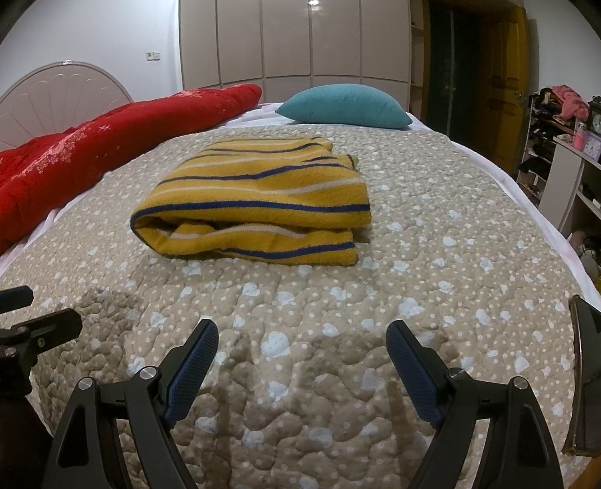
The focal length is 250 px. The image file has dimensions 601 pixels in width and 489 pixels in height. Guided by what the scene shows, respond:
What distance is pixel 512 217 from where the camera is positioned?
245mm

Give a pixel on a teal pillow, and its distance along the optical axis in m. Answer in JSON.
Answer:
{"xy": [342, 107], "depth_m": 0.680}

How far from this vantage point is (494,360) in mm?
110

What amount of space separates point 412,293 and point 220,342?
13.6cm

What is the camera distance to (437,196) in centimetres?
28.9

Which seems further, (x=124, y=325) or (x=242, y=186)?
(x=242, y=186)

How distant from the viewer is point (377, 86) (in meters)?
1.75

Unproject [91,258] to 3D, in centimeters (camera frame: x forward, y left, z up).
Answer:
(21.4, 24.9, -1.3)

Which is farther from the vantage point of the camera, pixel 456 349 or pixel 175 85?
pixel 175 85

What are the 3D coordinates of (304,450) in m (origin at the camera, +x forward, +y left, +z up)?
(0.090, -0.002, -0.100)

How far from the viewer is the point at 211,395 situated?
11.2 centimetres

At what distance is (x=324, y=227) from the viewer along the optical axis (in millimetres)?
189

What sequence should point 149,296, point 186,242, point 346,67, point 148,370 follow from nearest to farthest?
point 148,370 → point 149,296 → point 186,242 → point 346,67

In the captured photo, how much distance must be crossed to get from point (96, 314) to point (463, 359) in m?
0.28

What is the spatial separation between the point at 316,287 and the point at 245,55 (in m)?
2.38

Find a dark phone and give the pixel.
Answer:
[591,384]

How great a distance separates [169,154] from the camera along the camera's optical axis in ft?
1.73

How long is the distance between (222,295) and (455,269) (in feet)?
0.62

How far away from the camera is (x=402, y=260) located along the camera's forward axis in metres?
0.19
